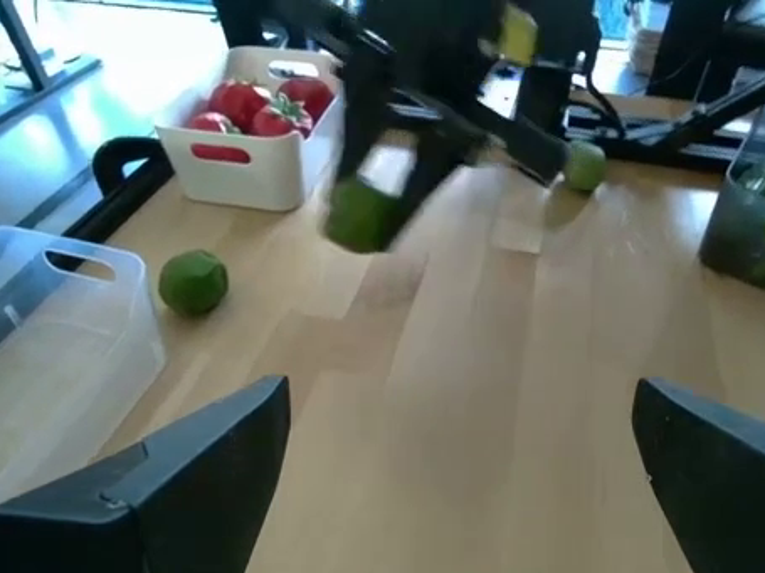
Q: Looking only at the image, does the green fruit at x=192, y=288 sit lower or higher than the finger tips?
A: higher
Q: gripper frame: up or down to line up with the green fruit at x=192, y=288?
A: down
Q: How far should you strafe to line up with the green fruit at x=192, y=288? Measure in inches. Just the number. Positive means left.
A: 7.2
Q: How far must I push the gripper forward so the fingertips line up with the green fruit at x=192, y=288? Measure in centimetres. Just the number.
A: 29.9
